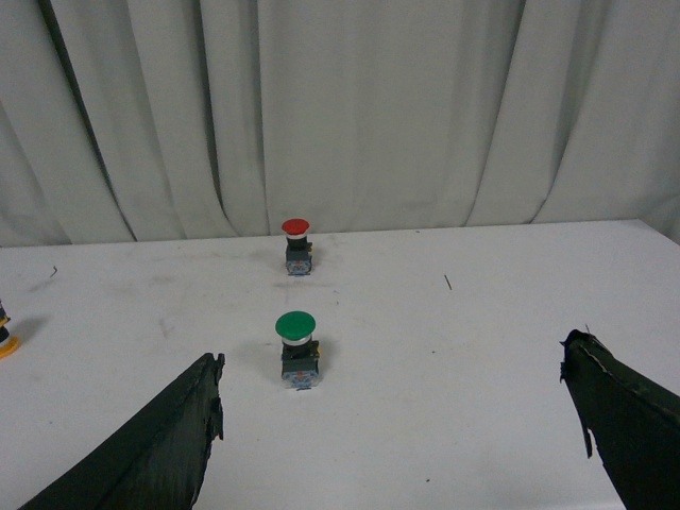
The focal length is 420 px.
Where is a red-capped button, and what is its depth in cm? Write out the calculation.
Position in the image: (293, 227)
Edge pixels: (282, 227), (308, 227)
Size in the image = 308 - 282 = 26 px
True size ≈ 3.7 cm
Distance = focal length × true size / size in the image = 420 × 3.7 / 26 = 59.8 cm
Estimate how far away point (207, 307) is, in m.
0.554
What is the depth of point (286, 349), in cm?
40.7
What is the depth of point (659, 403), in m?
0.075
